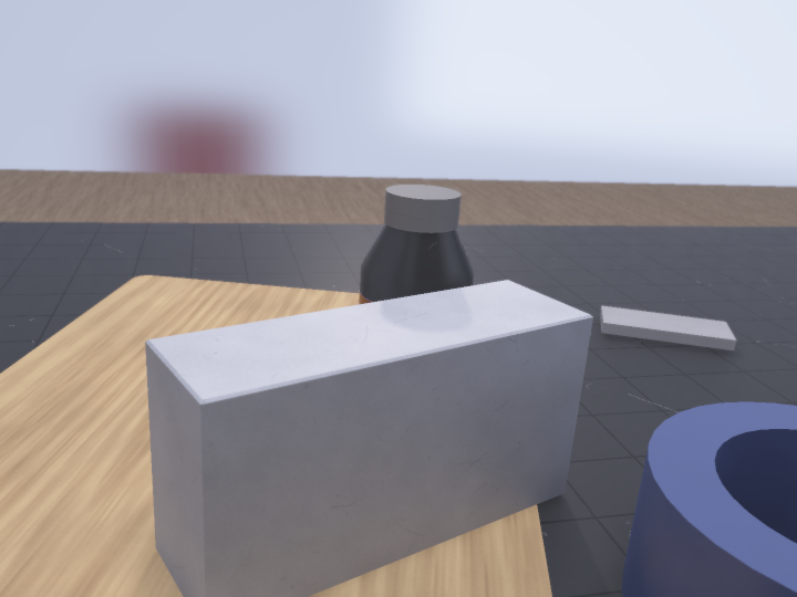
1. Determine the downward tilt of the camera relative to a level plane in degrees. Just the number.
19
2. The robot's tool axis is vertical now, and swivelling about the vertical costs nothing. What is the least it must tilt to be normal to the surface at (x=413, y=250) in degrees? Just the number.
63
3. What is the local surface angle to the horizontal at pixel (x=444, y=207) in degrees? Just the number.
90
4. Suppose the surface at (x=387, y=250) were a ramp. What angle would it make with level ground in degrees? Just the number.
63
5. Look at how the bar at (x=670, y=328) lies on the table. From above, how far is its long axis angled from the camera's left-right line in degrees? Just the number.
12
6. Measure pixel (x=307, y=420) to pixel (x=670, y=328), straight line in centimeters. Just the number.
31.1
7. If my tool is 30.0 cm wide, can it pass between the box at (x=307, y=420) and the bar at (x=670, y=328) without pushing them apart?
nope
